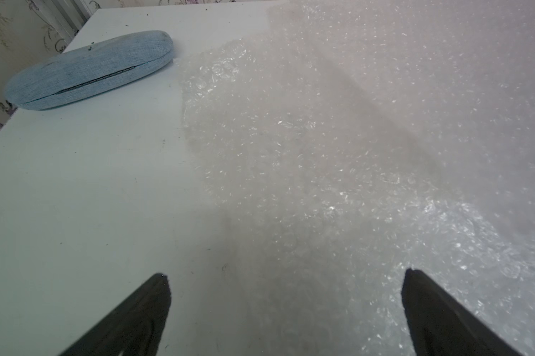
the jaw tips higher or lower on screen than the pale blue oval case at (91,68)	Lower.
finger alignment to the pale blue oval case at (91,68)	Left by 20.6 cm, then up by 4.5 cm.
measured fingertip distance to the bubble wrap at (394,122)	16.8 cm.
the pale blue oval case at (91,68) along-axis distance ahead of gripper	19.4 cm.
